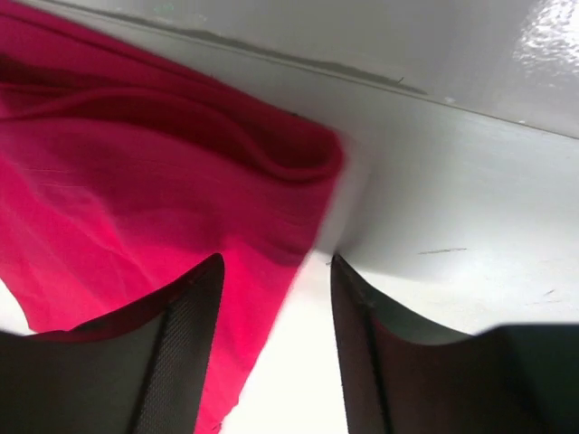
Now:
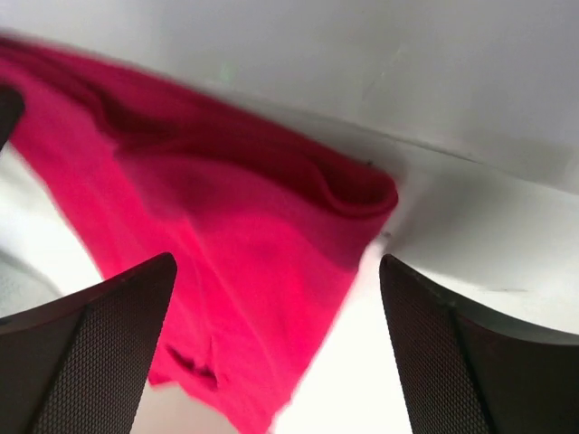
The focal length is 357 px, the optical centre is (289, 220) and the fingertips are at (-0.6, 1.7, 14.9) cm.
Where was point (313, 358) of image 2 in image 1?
[258, 357]
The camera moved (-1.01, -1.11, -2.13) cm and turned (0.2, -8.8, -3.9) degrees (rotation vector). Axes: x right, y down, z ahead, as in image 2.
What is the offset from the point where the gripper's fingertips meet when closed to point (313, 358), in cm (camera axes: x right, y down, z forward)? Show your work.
Same point in image 1: (258, 357)
Lens distortion: small
Corrected for the turn = (258, 357) rotated by (-0.2, 8.8, 3.9) degrees = (304, 357)
Parallax in x = 304 - 313 = -9 px, too small to triangulate
Depth ≈ 26.5 cm
Right of the camera = (x - centre x) * depth / focal length = (313 - 289) * 26.5 / 357 = 1.8 cm
Down from the camera = (y - centre y) * depth / focal length = (358 - 220) * 26.5 / 357 = 10.2 cm
Offset = (right, down, depth) - fingertips = (1.8, 10.2, 26.5) - (-0.6, 1.7, 14.9) = (2.4, 8.5, 11.6) cm
Is that point where the fingertips would close? no
